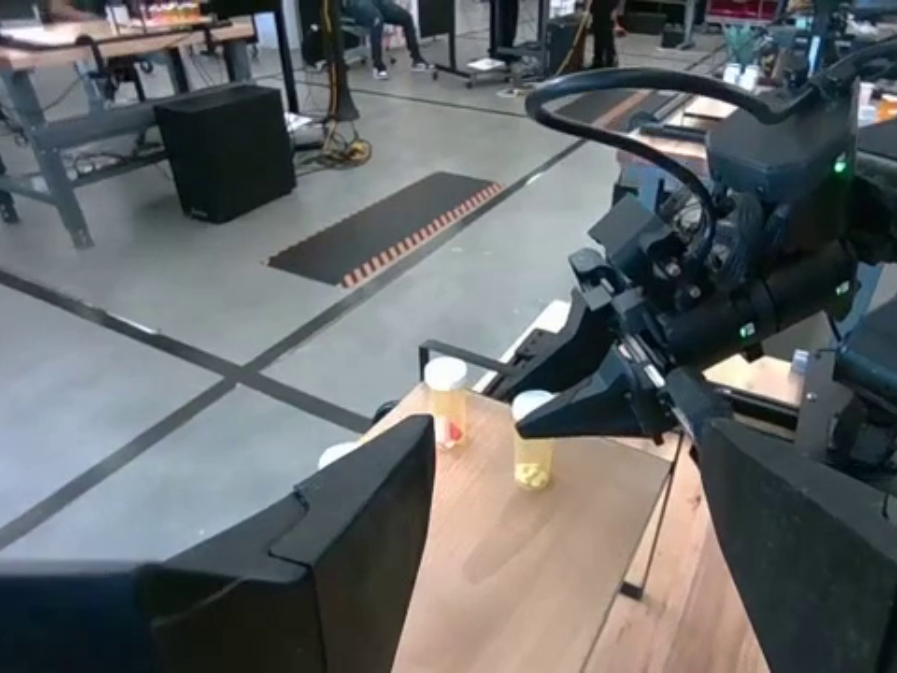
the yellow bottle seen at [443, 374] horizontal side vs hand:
Left.
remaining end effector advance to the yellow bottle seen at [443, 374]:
25.6 centimeters.
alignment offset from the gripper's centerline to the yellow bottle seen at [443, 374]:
6.2 centimeters left, 9.5 centimeters down.
